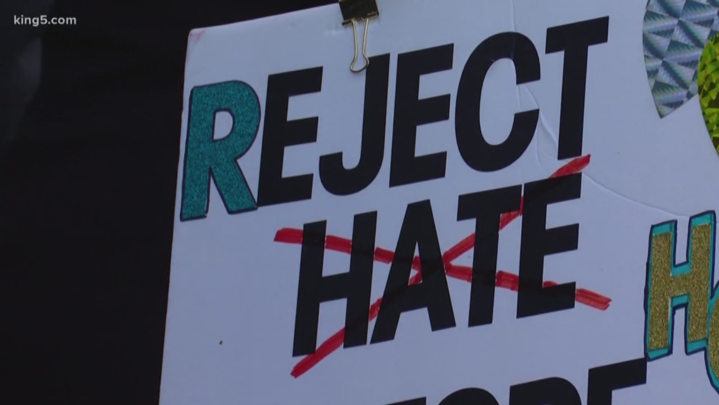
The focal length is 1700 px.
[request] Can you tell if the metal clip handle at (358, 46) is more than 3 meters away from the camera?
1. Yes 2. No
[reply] 2
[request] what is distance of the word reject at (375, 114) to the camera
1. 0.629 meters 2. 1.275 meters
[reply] 2
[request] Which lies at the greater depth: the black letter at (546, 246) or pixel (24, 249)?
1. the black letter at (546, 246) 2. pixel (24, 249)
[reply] 2
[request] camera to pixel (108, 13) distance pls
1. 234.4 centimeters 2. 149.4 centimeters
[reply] 2
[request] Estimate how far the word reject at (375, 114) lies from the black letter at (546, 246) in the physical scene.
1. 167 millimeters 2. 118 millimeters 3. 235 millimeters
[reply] 1
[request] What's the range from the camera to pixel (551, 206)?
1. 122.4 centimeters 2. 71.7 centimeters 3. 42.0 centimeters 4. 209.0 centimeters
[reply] 1
